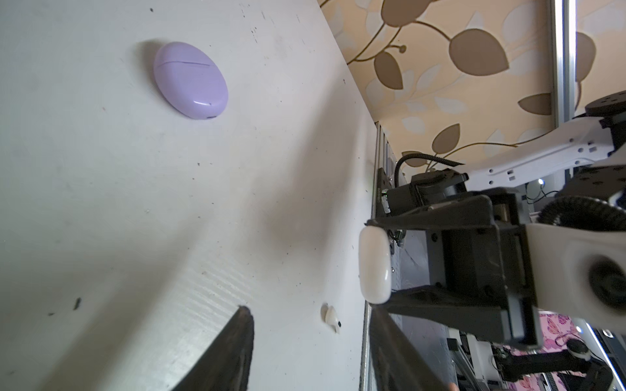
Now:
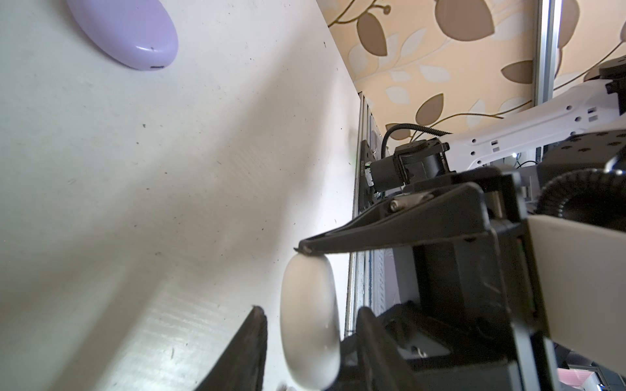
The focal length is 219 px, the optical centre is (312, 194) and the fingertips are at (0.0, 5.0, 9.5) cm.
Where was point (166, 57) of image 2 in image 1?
[218, 109]
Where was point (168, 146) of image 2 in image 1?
[215, 181]
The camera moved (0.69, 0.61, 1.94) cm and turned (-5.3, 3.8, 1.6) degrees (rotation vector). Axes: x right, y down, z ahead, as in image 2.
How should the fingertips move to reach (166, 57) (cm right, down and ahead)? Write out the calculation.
Same point in image 1: (218, 109)
Lens distortion: small, but non-square pixels can throw off triangulation
Depth ≈ 13.6 cm
Right of the camera ≈ -9.1 cm
Down from the camera ≈ -8.0 cm
Offset = (right, down, depth) - fingertips = (-9.1, -8.0, 13.6) - (0.0, 5.0, 9.5) = (-9.1, -13.0, 4.1) cm
Between the fingers? no
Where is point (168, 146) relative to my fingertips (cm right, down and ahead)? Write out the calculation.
Same point in image 1: (215, 181)
Lens distortion: small
With the camera's turn undone = (215, 181) rotated by (5.3, -3.8, -1.6) degrees = (195, 163)
Parallax in x = 195 - 168 = 27 px
Pixels from centre = 195 - 312 = -117 px
Depth = (focal length × move right - pixels from centre × move ahead) / parallax = (219 × 0.69 - (-117) × 1.94) / 27 = (151.11 - (-226.98)) / 27 = 378.09 / 27 = 14.0 cm
Right of the camera ≈ -9.2 cm
Down from the camera ≈ -2.9 cm
Offset = (right, down, depth) - fingertips = (-9.2, -2.9, 14.0) - (0.0, 5.0, 9.5) = (-9.2, -7.9, 4.5) cm
Between the fingers? no
